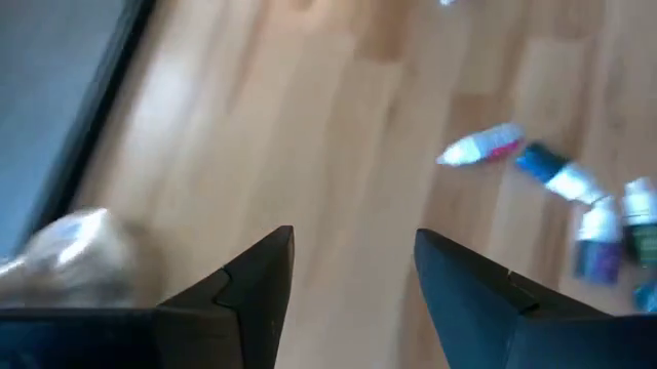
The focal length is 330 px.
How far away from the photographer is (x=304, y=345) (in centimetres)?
23.1

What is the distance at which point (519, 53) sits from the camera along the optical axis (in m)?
0.239

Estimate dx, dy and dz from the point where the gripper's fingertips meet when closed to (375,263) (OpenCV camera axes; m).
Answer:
(0.021, 0.034, 0.122)

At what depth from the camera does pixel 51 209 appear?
308mm

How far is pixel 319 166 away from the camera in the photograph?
261mm

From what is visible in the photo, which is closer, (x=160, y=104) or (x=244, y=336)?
(x=244, y=336)

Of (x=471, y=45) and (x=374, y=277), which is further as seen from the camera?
(x=471, y=45)

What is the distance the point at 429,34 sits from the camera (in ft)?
0.862

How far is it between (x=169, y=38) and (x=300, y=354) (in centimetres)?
32.7

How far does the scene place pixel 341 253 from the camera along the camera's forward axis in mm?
240

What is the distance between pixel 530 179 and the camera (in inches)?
8.56

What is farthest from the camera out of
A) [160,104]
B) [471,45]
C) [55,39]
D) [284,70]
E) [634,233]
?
[55,39]

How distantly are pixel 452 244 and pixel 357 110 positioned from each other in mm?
189

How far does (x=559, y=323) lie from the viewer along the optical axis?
1.92 inches

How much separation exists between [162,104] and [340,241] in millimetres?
225

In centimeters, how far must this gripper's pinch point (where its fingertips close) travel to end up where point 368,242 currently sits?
13.0

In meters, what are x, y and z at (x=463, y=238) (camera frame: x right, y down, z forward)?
(0.088, 0.034, 0.220)

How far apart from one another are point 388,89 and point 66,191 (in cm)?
31.3

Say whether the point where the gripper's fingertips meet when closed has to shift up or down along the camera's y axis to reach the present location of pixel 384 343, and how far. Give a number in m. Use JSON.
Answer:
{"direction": "down", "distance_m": 0.084}

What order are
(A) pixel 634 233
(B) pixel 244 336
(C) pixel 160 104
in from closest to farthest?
(B) pixel 244 336 < (A) pixel 634 233 < (C) pixel 160 104

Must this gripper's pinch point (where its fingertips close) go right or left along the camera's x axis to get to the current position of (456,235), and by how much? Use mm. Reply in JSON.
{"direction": "right", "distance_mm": 74}

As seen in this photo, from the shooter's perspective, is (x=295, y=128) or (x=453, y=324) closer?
(x=453, y=324)

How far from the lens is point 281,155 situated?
0.273m

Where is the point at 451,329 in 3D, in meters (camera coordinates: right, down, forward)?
(0.030, 0.035, 0.082)

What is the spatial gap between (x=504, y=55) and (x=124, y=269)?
32.7 cm

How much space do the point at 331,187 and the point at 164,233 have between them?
152 mm

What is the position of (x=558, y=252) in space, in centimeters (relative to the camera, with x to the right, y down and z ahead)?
(14.1, 4.0, 20.3)
